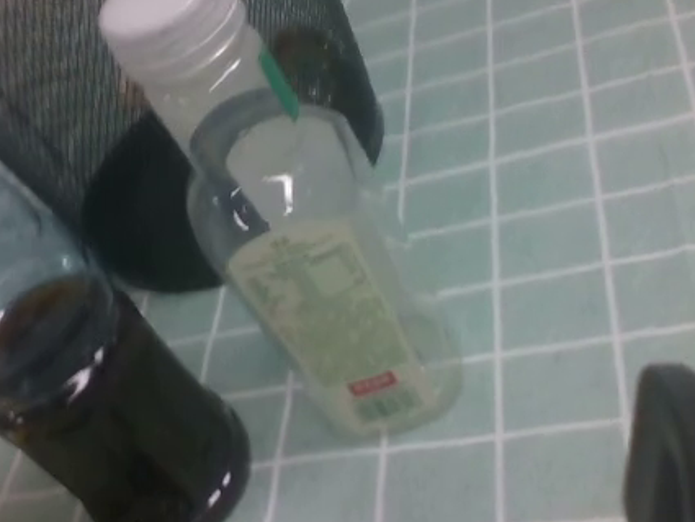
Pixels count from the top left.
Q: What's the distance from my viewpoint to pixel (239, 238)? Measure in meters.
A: Around 0.317m.
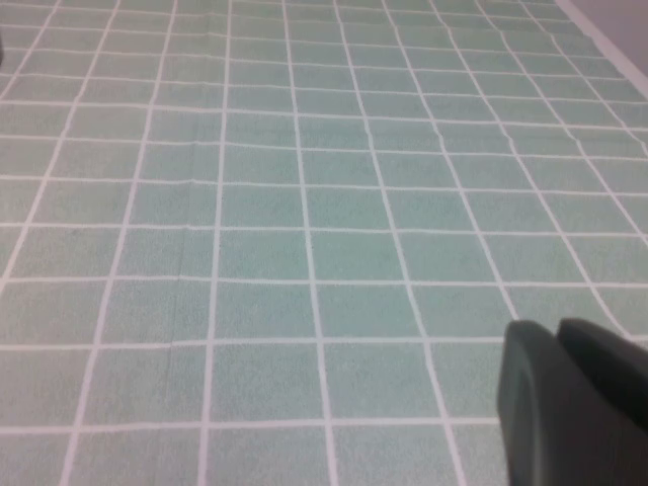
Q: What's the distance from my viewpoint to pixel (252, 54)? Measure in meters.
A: Around 0.479m.
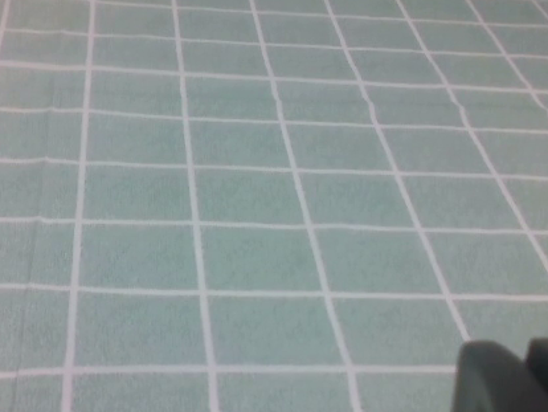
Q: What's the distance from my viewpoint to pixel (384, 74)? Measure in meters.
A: Around 0.448m.
